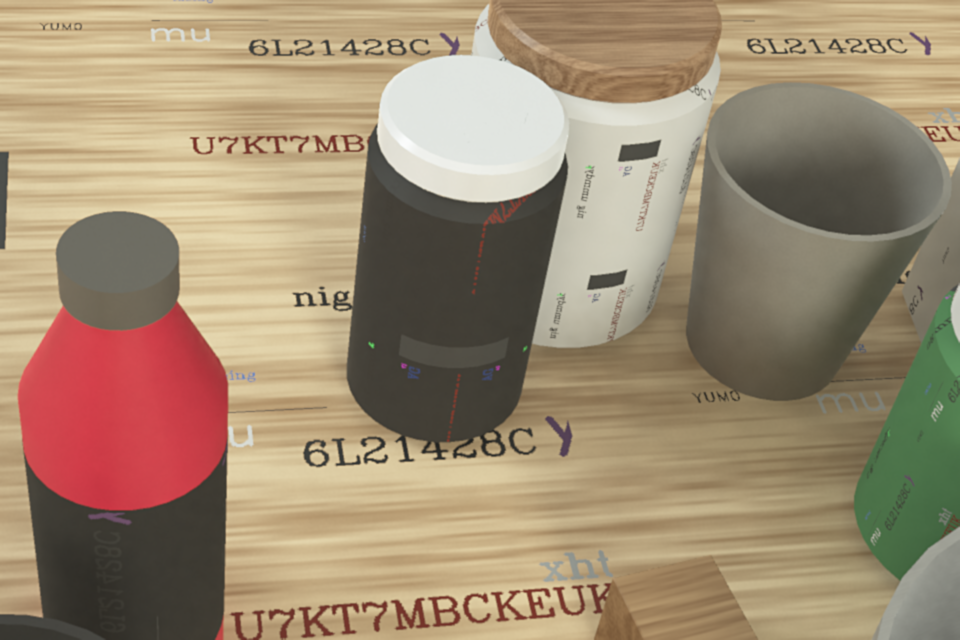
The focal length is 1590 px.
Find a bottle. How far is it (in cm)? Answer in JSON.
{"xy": [126, 442], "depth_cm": 40.8}
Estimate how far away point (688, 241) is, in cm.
68.4
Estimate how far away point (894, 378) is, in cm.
64.0
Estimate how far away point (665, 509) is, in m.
0.577
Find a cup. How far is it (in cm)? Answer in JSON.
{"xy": [786, 273], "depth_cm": 56.4}
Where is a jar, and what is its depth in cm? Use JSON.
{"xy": [616, 144], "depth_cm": 55.0}
